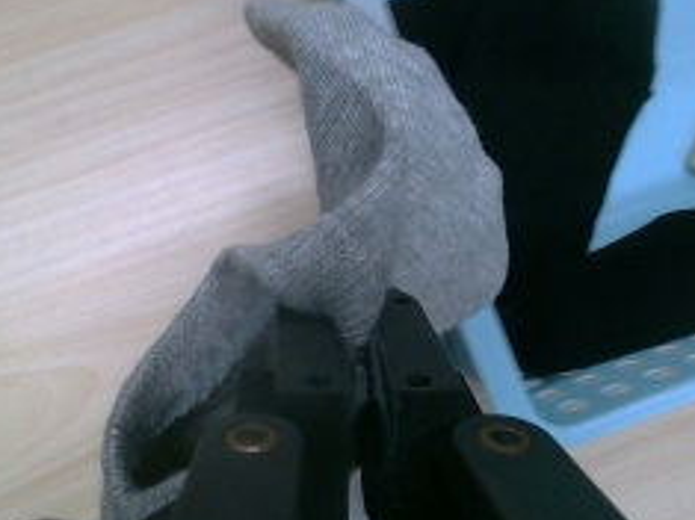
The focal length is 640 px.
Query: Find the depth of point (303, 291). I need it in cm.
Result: 10.0 centimeters
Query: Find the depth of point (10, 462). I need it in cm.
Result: 24.4 centimeters
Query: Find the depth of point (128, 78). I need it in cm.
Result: 25.5 centimeters
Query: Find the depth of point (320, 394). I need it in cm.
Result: 7.8 centimeters
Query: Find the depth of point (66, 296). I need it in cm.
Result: 24.9 centimeters
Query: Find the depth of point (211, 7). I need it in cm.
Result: 26.1 centimeters
